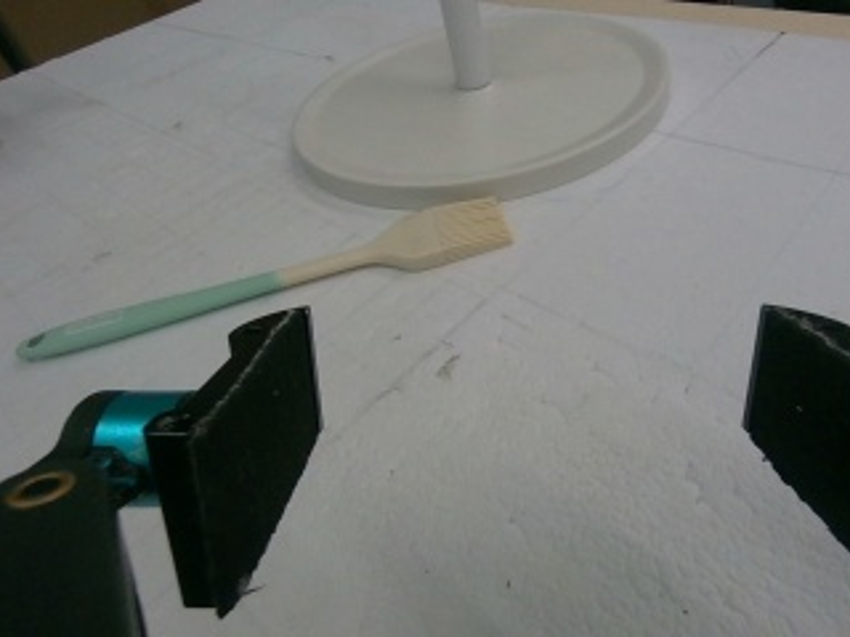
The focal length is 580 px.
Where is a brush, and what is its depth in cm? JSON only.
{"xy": [447, 232], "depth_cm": 23.7}
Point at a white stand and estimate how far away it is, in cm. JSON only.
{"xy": [413, 139], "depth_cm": 28.5}
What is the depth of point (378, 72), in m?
0.354
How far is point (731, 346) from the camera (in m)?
0.176
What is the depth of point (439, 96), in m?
0.315
